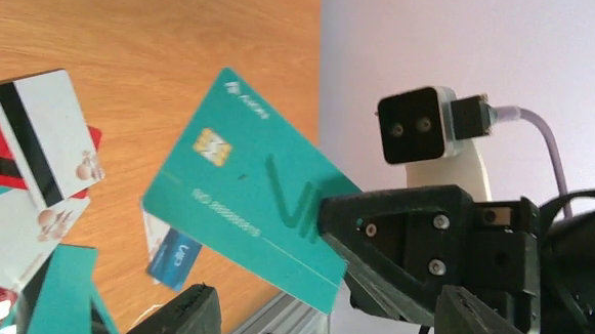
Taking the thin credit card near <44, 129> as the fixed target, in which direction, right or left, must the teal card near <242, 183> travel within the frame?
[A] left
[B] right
[A]
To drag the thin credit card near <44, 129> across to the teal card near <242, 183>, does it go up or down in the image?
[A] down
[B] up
[A]
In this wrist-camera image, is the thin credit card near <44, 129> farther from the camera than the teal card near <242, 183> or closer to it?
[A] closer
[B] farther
[B]
